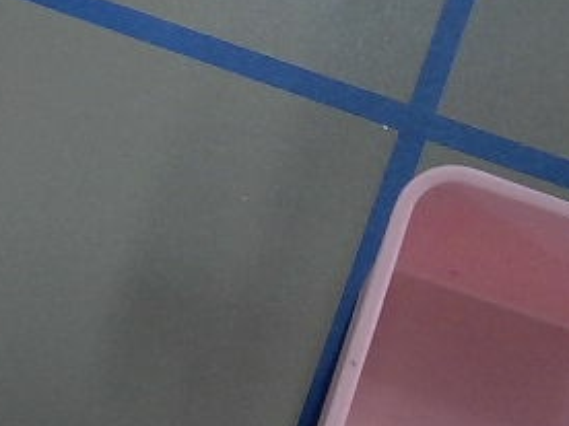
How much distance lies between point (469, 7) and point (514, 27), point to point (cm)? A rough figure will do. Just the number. 2
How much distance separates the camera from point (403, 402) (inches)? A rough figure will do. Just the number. 13
